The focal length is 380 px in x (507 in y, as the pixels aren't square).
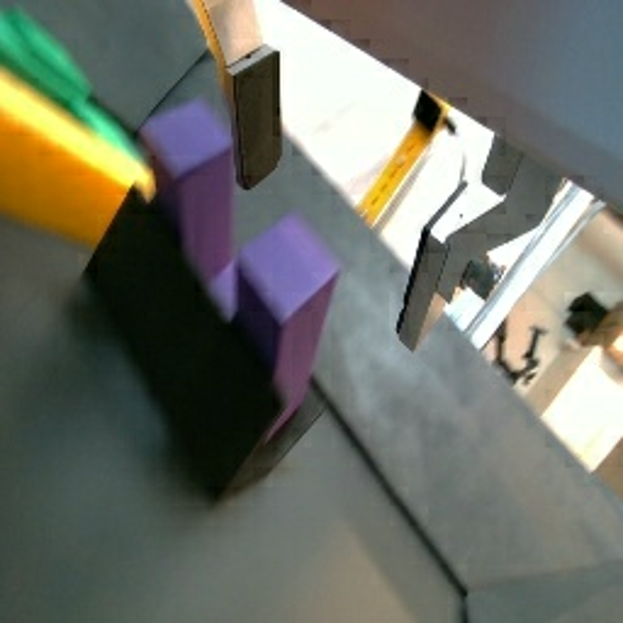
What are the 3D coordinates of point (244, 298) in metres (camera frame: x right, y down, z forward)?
(-0.024, -0.005, 0.156)

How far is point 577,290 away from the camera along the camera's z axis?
3781 mm

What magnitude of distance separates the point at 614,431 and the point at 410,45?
3.33 m

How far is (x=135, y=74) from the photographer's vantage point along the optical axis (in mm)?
494

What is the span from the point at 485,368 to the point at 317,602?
0.35m

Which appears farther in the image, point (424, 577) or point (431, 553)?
point (431, 553)

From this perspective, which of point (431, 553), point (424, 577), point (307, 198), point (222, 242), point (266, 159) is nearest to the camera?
point (266, 159)

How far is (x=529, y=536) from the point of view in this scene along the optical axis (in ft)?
1.22

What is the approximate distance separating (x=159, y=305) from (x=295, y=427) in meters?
0.10

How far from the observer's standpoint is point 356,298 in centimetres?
46.1

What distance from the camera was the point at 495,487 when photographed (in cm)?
38.8

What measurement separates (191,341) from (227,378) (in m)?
0.02

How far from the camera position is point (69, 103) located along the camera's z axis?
0.920 feet

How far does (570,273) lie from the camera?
382.3cm

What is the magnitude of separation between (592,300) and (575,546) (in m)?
4.16

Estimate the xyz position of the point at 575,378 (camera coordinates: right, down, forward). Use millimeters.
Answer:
(1939, 345, 2696)

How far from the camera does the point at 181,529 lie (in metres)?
0.14

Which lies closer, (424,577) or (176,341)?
(176,341)

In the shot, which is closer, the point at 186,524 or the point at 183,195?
the point at 186,524

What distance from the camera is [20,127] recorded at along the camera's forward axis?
0.557 feet

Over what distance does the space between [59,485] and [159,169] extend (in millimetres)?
105

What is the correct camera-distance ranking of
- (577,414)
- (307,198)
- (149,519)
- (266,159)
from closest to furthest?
(149,519) → (266,159) → (307,198) → (577,414)

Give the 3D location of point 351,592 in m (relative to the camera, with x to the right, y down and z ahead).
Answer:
(0.026, 0.113, 0.205)
